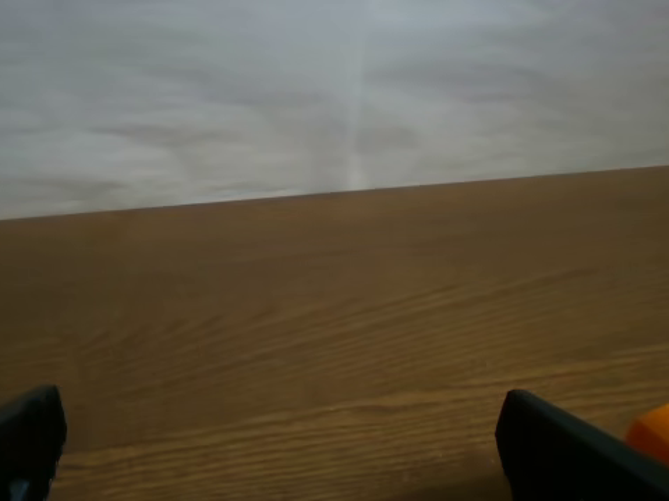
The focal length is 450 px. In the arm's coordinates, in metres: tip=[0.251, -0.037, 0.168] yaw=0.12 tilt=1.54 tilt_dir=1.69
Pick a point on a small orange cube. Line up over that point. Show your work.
Small orange cube: at (668, 436)
Where the gripper would land: below the picture
Gap right in the picture ~ 0.189 m
Gap up in the picture ~ 0.096 m
Picture right, in the arm's axes = (cos(yaw), sin(yaw)) = (cos(0.12), sin(0.12)) = (0.993, 0.120)
Picture up, in the arm's axes = (-sin(yaw), cos(yaw)) = (-0.120, 0.993)
Move = gap right * picture right + gap up * picture up = 0.189 * (0.993, 0.120) + 0.096 * (-0.120, 0.993) = (0.176, 0.118) m
Goal = tip + move = (0.251, -0.037) + (0.176, 0.118) = (0.427, 0.081) m
Length of the move = sqrt(0.176**2 + 0.118**2) = 0.212 m
Lined up to begin with (within 0.02 m)? 0.212 >= 0.02, so no
